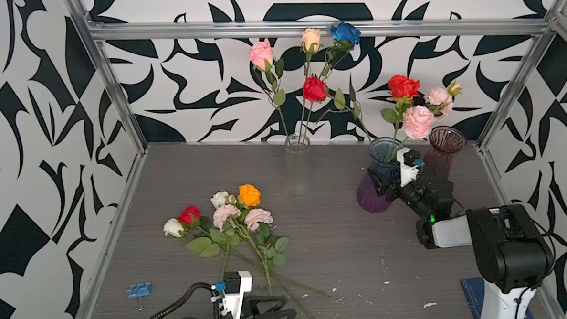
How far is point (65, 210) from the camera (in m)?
0.888
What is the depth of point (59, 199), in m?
0.873
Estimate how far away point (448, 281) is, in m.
0.924
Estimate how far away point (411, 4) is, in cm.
92.9
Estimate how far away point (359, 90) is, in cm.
113.8
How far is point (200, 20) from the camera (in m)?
0.963
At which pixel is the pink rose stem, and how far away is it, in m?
(260, 55), 0.794 m
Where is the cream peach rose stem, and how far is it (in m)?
(310, 37), 0.872 m
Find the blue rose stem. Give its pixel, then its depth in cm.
(344, 35), 86.6 cm
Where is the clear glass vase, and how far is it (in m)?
(297, 164), 1.039 m
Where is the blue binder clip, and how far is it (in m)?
(137, 291), 0.875 m
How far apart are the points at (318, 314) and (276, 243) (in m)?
0.209
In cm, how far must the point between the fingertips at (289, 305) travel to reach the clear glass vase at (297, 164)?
44.5
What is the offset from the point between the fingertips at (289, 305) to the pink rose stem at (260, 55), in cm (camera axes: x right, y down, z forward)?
-6.5, -51.7, 9.5
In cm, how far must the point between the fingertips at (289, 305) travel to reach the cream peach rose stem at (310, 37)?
61.3
